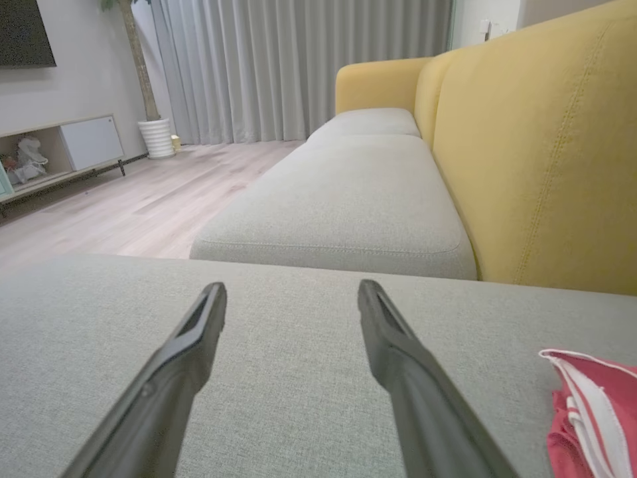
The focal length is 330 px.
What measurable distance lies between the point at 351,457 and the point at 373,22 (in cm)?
382.3

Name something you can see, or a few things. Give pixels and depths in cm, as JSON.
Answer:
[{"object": "yellow backrest", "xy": [578, 145], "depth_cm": 42.7}]

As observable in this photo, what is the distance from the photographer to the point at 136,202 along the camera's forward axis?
203.9 cm

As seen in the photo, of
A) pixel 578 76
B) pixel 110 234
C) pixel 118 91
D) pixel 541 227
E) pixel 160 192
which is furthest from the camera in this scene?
pixel 118 91

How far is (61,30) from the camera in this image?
248.1cm

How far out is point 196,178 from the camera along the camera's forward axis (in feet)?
8.231

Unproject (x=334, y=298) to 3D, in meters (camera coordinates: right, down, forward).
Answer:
(0.018, 0.069, 0.378)

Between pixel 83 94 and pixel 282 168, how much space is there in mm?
2736

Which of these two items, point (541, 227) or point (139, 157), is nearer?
point (541, 227)

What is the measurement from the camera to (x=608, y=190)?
429mm

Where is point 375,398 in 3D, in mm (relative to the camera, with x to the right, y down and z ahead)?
(44, 123, 247)

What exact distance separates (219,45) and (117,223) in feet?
8.976

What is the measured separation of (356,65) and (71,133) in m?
2.219

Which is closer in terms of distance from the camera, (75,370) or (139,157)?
(75,370)

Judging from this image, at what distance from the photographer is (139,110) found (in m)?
3.350

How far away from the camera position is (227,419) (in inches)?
9.12

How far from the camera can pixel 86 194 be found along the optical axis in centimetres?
229.3

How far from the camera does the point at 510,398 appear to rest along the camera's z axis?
247mm
